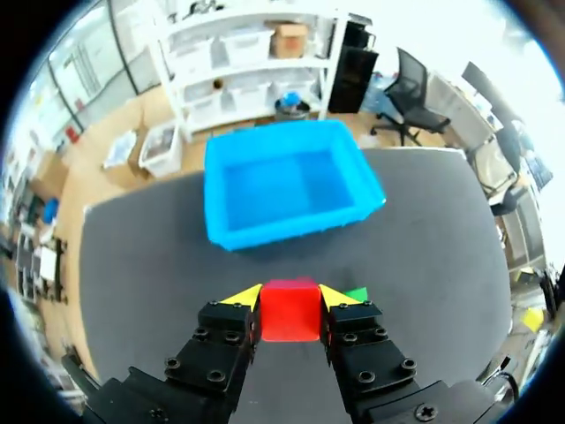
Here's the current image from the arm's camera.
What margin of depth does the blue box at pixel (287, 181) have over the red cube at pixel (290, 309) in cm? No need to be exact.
22 cm
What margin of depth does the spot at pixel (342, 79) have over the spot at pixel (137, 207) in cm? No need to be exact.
91 cm
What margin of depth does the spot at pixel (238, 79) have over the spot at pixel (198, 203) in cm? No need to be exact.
80 cm
